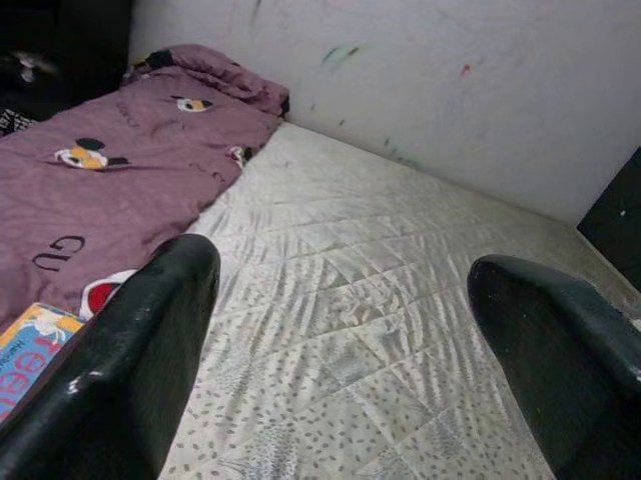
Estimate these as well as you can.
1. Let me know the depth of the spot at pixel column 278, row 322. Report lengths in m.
about 0.627 m
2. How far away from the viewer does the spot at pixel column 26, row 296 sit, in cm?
about 47.8 cm
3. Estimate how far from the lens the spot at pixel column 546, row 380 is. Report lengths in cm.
about 7.3 cm
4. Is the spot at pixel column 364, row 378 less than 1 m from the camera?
yes
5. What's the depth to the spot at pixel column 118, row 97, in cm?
about 106.5 cm
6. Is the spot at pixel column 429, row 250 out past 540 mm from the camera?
yes
